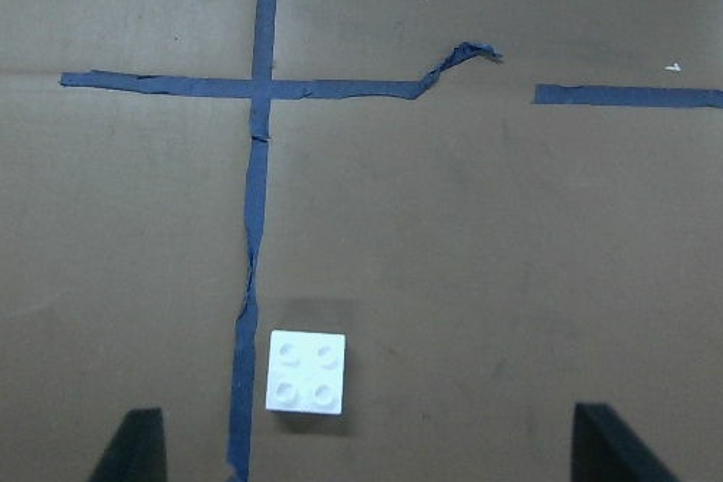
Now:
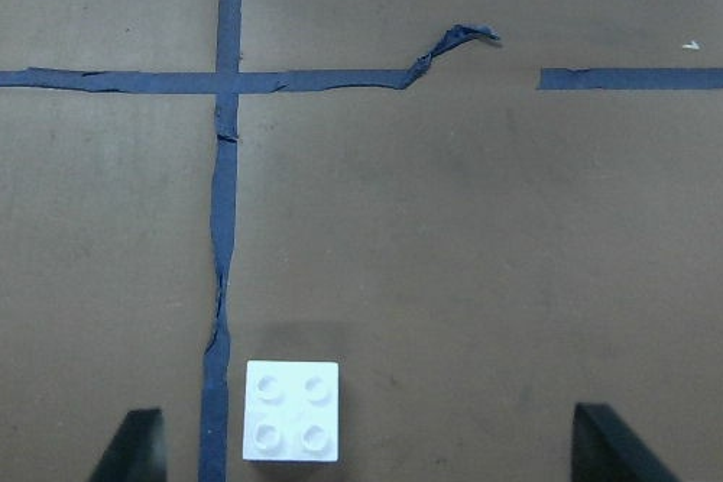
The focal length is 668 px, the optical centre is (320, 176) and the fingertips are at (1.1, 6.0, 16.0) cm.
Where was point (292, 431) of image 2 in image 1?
[306, 388]
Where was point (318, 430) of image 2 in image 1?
[327, 388]
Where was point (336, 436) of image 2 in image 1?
[340, 394]
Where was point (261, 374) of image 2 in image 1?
[282, 341]
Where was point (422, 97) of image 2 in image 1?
[430, 107]
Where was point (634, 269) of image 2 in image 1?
[602, 266]
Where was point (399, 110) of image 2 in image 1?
[409, 118]
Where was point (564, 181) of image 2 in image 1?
[548, 187]
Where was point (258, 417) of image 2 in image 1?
[278, 376]
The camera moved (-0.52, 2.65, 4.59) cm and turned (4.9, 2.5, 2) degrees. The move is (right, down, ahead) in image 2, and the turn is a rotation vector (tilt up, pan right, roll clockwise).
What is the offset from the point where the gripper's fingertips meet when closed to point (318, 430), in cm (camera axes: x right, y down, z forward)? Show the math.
Match in image 1: (327, 388)
Lens distortion: small
With the camera's turn undone = (327, 388) rotated by (-4.9, -2.5, -2) degrees = (306, 453)
Shift in y = 453 - 430 = 23 px
Pixels from centre = 453 - 176 = 277 px
Depth = (focal length * move down - pixels from centre * move ahead) / shift = (668 * 2.65 - 277 * 4.59) / 23 = (1770.2 - 1271.43) / 23 = 498.77 / 23 = 21.7 cm
Right of the camera = (x - centre x) * depth / focal length = (318 - 320) * 21.7 / 668 = -0.1 cm
Down from the camera = (y - centre y) * depth / focal length = (430 - 176) * 21.7 / 668 = 8.3 cm
Offset = (right, down, depth) - fingertips = (-0.1, 8.3, 21.7) - (1.1, 6.0, 16.0) = (-1.2, 2.3, 5.7) cm
Between the fingers? no
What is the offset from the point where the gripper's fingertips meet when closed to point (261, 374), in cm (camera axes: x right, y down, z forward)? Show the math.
Match in image 1: (282, 341)
Lens distortion: small
With the camera's turn undone = (282, 341) rotated by (-4.9, -2.5, -2) degrees = (258, 406)
Shift in y = 406 - 374 = 32 px
Pixels from centre = 406 - 176 = 230 px
Depth = (focal length * move down - pixels from centre * move ahead) / shift = (668 * 2.65 - 230 * 4.59) / 32 = (1770.2 - 1055.7) / 32 = 714.5 / 32 = 22.3 cm
Right of the camera = (x - centre x) * depth / focal length = (261 - 320) * 22.3 / 668 = -2.0 cm
Down from the camera = (y - centre y) * depth / focal length = (374 - 176) * 22.3 / 668 = 6.6 cm
Offset = (right, down, depth) - fingertips = (-2.0, 6.6, 22.3) - (1.1, 6.0, 16.0) = (-3.1, 0.6, 6.3) cm
Between the fingers? no
